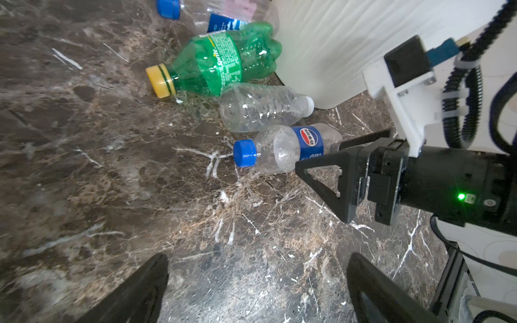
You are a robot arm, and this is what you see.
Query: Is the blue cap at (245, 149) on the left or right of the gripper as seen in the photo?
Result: left
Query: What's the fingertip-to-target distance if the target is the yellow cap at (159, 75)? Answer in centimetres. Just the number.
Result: 19.0
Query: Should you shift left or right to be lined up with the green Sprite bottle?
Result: left
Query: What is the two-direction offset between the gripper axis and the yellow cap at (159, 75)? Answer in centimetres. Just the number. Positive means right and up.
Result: -9.8, +7.8
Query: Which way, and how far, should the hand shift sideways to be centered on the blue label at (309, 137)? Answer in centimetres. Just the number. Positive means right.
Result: +7.1
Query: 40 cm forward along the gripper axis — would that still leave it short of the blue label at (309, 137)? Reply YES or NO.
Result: NO
